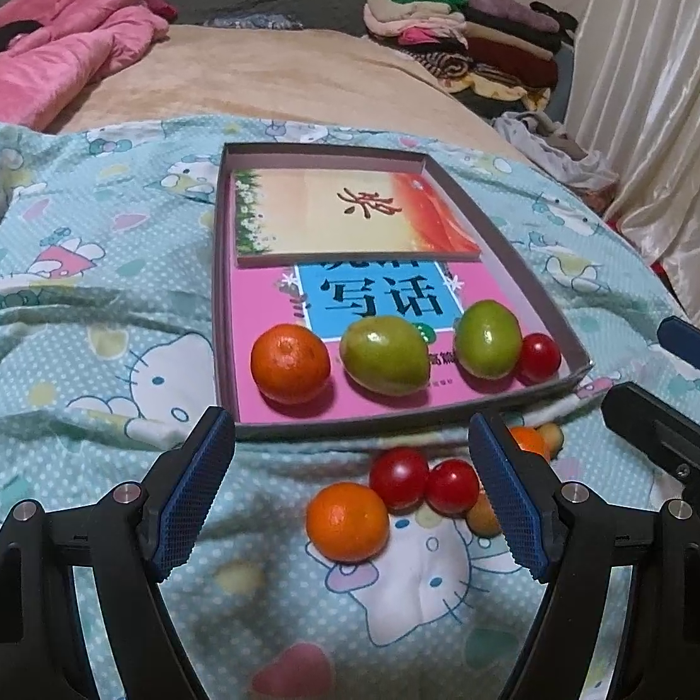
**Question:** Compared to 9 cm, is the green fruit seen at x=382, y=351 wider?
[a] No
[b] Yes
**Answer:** a

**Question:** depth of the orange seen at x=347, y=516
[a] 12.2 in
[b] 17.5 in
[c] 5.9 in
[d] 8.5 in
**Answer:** c

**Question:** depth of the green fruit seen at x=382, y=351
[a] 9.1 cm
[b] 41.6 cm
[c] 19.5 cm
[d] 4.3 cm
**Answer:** c

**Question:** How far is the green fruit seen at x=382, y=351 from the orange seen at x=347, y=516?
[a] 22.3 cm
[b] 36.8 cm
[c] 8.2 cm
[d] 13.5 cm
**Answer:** c

